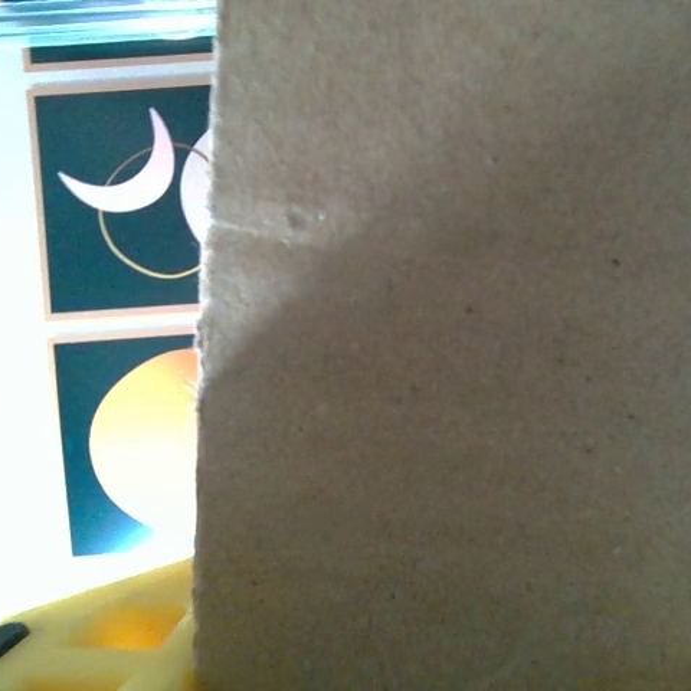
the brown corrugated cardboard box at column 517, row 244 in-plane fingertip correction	0.8 centimeters to the right, 5.7 centimeters up.
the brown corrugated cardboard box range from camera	5.4 centimeters.
